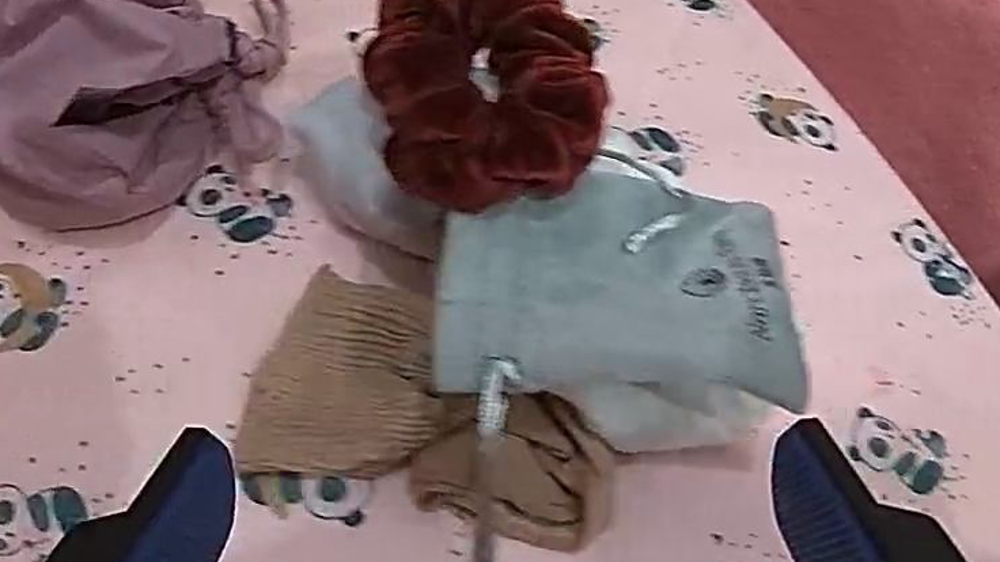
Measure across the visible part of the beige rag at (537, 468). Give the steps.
Actual span ~ 4.2 cm
Endpoints: (444, 435), (608, 494)
Apparent span = sqrt((608 - 444)**2 + (494 - 435)**2) = 174 px
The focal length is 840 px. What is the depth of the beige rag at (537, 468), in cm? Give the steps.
Distance from the camera = focal length * actual span / apparent span = 840 * 4.2 / 174 = 20.3 cm
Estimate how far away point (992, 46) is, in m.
0.38
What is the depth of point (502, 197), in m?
0.20
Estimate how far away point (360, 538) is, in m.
0.19
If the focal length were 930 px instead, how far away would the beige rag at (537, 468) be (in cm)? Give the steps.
Distance from the camera = focal length * actual span / apparent span = 930 * 4.2 / 174 = 22.4 cm
